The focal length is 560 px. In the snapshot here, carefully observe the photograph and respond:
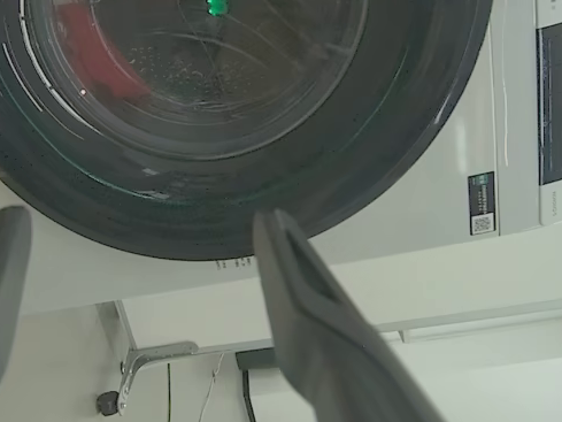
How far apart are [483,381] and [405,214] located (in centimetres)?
377.4

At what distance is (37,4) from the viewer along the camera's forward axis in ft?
1.528

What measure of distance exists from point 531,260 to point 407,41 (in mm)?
991

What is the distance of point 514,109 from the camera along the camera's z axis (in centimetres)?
54.8

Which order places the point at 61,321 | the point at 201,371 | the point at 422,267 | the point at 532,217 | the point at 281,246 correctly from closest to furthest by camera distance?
the point at 281,246, the point at 532,217, the point at 61,321, the point at 422,267, the point at 201,371

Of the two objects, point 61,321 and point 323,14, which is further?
point 61,321

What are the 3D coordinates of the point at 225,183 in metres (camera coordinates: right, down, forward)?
(-0.051, -0.024, 0.526)

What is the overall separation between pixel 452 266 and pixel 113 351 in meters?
0.853

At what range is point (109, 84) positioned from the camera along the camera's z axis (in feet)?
1.768

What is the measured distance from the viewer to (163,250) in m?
0.526

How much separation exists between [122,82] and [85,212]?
14.4cm

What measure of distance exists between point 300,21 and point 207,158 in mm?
154

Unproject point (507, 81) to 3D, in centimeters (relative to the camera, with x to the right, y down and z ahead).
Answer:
(19.3, -11.4, 53.5)

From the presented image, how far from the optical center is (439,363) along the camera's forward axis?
3981 mm

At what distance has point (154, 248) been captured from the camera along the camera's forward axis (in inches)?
20.68

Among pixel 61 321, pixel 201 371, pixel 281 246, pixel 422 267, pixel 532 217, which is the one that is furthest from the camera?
pixel 201 371

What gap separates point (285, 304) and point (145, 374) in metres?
1.759

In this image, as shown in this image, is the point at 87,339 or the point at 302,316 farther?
the point at 87,339

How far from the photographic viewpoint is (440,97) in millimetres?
502

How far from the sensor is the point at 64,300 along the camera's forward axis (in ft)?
1.954

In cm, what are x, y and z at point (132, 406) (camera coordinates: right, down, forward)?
(-40.8, 54.7, 154.9)

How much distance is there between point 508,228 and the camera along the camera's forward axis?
0.600 metres
